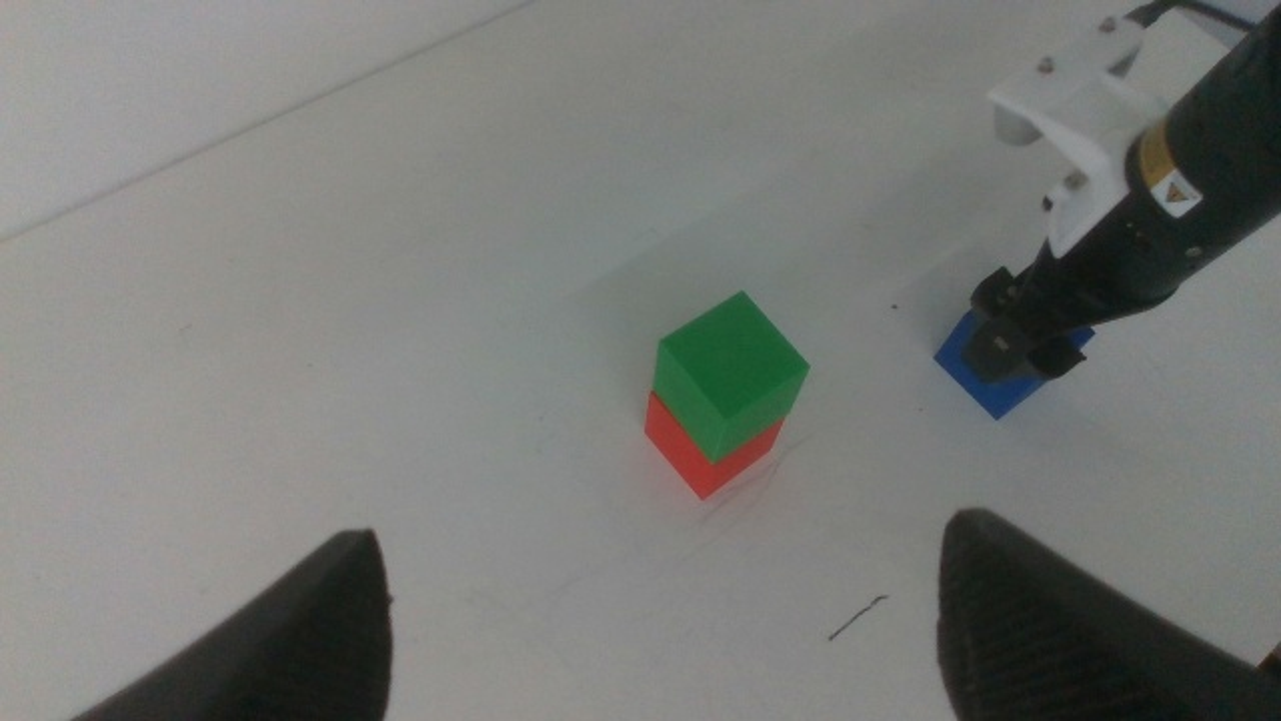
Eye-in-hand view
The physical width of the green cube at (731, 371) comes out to 6.1 centimeters.
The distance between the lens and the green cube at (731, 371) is 39.0 centimeters.
